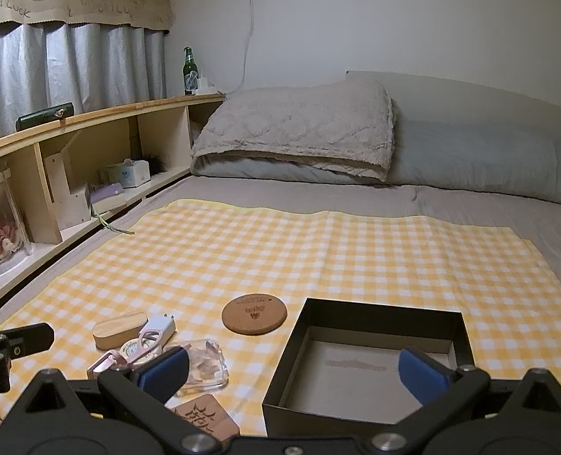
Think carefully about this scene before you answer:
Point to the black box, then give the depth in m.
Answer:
(371, 359), 0.374 m

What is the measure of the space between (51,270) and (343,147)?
91.5 centimetres

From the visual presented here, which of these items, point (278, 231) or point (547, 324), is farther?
point (278, 231)

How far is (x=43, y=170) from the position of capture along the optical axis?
2.133ft

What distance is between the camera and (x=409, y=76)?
3.990 ft

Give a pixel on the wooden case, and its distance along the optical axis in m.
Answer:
(119, 330), 0.397 m

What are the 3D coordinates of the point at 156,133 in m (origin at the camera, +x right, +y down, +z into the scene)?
(-0.512, -0.398, 1.244)

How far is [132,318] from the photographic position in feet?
1.403

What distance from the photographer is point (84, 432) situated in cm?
4.7

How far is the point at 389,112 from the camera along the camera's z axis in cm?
109.8

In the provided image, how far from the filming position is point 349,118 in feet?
3.446

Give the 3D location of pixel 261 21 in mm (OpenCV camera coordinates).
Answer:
(-97, -964, 1290)

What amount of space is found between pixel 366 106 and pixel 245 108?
442 millimetres

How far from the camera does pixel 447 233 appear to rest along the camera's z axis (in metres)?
0.702

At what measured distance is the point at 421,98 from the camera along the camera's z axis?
1230 mm

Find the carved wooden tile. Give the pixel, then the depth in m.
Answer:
(202,418), 0.282 m

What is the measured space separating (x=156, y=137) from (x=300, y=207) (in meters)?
0.737

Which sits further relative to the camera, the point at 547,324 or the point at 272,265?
the point at 272,265

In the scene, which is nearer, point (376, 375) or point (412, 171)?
point (376, 375)

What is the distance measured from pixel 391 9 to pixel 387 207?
0.963m

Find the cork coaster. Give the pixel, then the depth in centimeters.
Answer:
[255,315], 46.8 centimeters
